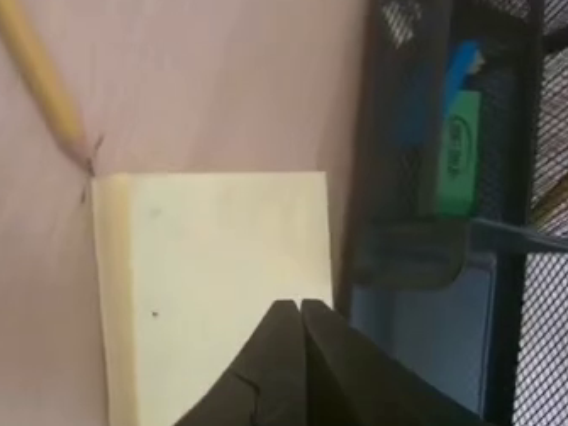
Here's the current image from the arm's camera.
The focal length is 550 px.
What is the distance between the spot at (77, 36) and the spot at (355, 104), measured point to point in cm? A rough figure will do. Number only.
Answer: 10
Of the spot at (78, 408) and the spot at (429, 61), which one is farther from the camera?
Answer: spot at (429, 61)
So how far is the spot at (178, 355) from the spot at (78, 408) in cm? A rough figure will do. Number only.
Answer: 3
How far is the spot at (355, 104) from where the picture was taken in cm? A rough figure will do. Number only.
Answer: 21
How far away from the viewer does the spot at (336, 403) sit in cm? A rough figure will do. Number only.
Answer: 7
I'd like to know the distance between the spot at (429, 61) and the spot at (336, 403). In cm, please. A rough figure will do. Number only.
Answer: 15
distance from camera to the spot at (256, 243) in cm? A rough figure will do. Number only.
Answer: 18
